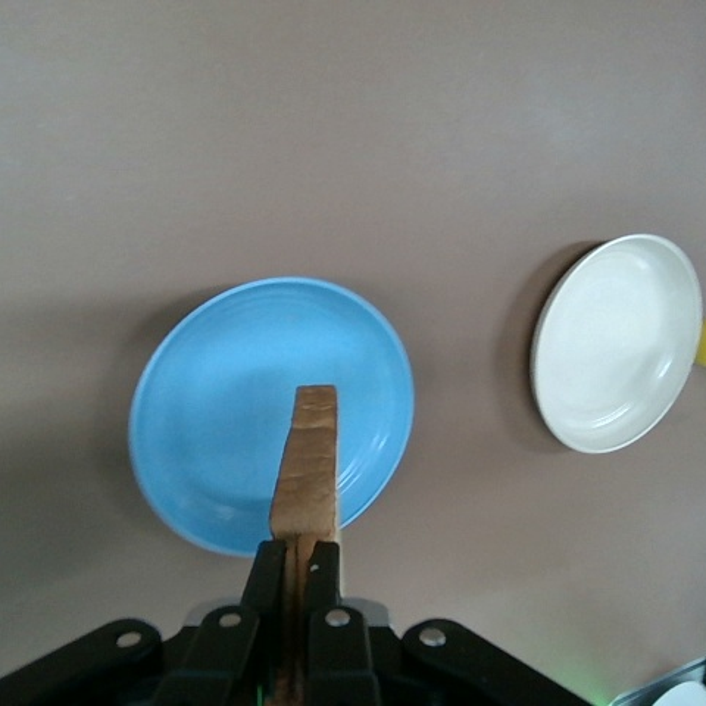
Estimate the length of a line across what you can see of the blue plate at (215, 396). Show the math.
Real size ≈ 20.1 cm
Edge pixels: (131, 456), (409, 368)
Size in the image = √((409 − 131)² + (456 − 368)²) = 292 px
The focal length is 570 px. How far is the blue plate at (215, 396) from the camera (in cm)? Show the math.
Depth = focal length × real size ÷ size in the image = 570 × 20.1 ÷ 292 = 39.2 cm
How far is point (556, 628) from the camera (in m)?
0.606
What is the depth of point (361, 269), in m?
0.411
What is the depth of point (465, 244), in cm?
44.1
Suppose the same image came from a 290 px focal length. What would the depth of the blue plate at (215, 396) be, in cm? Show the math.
Depth = focal length × real size ÷ size in the image = 290 × 20.1 ÷ 292 = 20.0 cm
